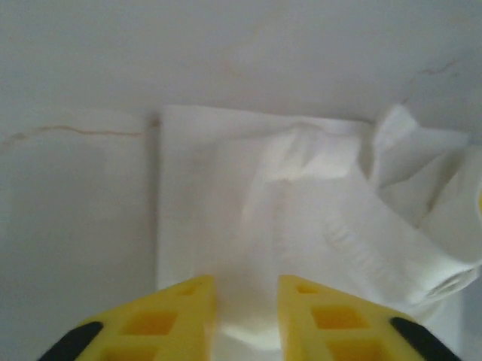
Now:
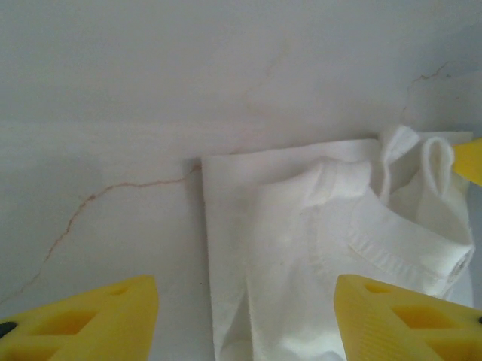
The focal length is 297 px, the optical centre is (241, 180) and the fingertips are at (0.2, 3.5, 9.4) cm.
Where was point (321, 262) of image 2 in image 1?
[287, 245]
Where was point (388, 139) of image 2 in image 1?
[382, 120]
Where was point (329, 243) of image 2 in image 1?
[299, 225]
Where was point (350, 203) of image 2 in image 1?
[331, 183]
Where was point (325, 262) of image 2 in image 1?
[292, 245]
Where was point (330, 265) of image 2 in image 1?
[297, 251]
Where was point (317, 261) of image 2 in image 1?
[282, 243]
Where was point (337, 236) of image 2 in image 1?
[309, 219]
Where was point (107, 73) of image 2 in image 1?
out of view
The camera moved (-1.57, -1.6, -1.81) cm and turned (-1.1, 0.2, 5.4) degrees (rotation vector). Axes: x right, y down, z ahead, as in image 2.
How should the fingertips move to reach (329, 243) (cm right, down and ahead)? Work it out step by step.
In image 1: (299, 225)
Lens distortion: small
Corrected for the turn = (299, 225) rotated by (1.1, -0.2, -5.4) degrees = (301, 214)
Parallax in y = 214 - 243 = -29 px
Pixels from centre = 214 - 180 = 34 px
Depth = (focal length * move down - pixels from centre * move ahead) / parallax = (297 * (-1.6) - 34 * (-1.81)) / (-29) = (-475.2 - (-61.54)) / (-29) = -413.66 / (-29) = 14.3 cm
Right of the camera = (x - centre x) * depth / focal length = (329 - 241) * 14.3 / 297 = 4.2 cm
Down from the camera = (y - centre y) * depth / focal length = (243 - 180) * 14.3 / 297 = 3.0 cm
Offset = (right, down, depth) - fingertips = (4.2, 3.0, 14.3) - (0.2, 3.5, 9.4) = (4.0, -0.5, 4.9) cm
Between the fingers? no
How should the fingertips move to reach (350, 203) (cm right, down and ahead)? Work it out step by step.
In image 1: (331, 183)
Lens distortion: small
Corrected for the turn = (331, 183) rotated by (1.1, -0.2, -5.4) degrees = (330, 169)
Parallax in y = 169 - 203 = -34 px
Pixels from centre = 169 - 180 = -11 px
Depth = (focal length * move down - pixels from centre * move ahead) / parallax = (297 * (-1.6) - (-11) * (-1.81)) / (-34) = (-475.2 - 19.91) / (-34) = -495.11 / (-34) = 14.6 cm
Right of the camera = (x - centre x) * depth / focal length = (350 - 241) * 14.6 / 297 = 5.4 cm
Down from the camera = (y - centre y) * depth / focal length = (203 - 180) * 14.6 / 297 = 1.1 cm
Offset = (right, down, depth) - fingertips = (5.4, 1.1, 14.6) - (0.2, 3.5, 9.4) = (5.2, -2.4, 5.2) cm
Between the fingers? no
